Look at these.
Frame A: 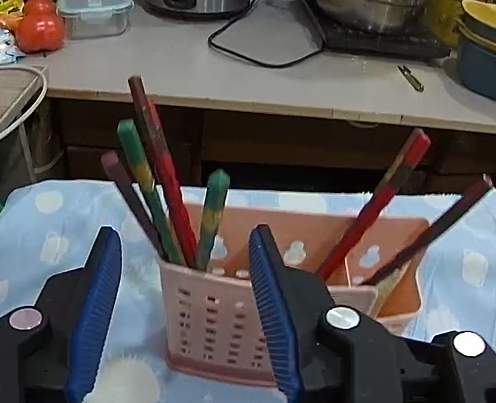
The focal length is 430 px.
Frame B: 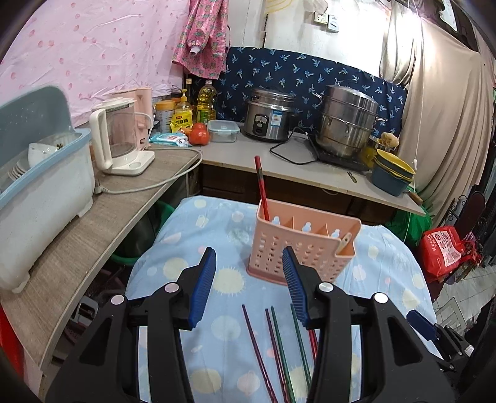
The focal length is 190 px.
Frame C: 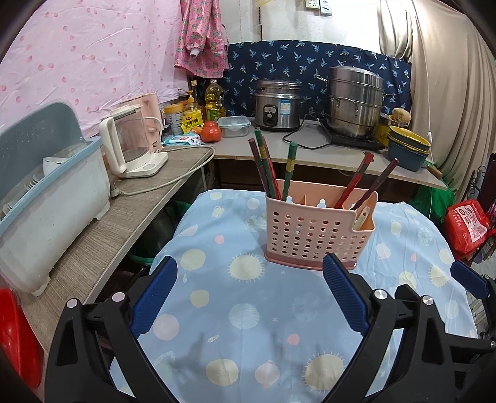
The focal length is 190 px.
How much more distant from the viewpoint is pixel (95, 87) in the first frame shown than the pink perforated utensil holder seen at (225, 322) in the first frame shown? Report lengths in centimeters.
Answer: around 33.0 cm
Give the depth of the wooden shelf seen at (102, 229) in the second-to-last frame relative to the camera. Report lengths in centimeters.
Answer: around 31.2 cm
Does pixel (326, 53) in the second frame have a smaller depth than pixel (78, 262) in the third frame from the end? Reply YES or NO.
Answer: NO
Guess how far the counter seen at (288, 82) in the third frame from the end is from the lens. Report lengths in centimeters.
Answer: around 68.6 cm
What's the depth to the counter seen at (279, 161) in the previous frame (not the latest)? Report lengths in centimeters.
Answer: around 76.7 cm
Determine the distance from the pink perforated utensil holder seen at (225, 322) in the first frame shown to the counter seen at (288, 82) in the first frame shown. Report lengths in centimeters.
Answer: around 49.1 cm
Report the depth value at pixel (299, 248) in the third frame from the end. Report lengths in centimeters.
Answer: around 32.4 cm
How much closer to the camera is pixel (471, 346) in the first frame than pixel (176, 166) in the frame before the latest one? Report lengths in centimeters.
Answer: 48.8 cm
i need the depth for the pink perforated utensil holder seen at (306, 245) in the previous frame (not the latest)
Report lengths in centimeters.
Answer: around 28.2 cm
